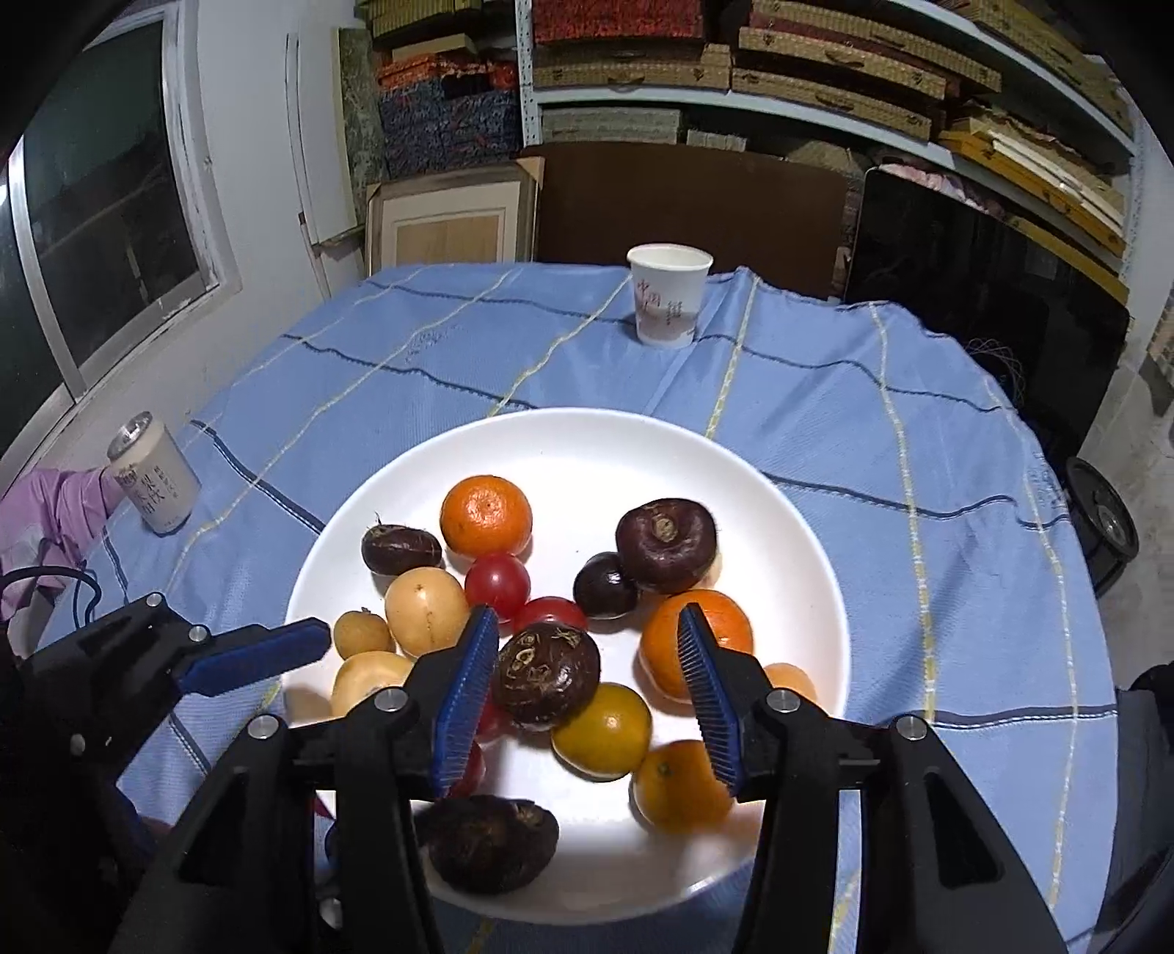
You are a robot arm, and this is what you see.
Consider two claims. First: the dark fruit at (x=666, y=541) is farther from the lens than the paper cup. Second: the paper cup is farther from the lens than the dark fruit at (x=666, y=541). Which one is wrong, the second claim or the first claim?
The first claim
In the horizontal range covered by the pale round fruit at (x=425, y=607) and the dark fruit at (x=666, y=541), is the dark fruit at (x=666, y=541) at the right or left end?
Right
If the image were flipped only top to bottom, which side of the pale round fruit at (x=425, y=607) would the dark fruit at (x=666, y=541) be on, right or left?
Right
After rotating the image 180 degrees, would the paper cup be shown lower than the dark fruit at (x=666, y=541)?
Yes
